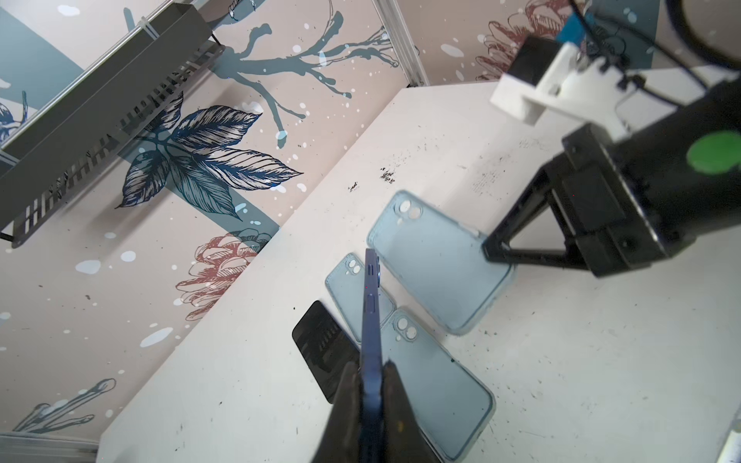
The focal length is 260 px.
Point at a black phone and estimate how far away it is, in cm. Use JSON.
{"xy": [320, 344], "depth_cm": 39.8}
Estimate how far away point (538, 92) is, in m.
0.168
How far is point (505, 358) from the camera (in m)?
0.270
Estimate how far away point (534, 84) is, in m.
0.170
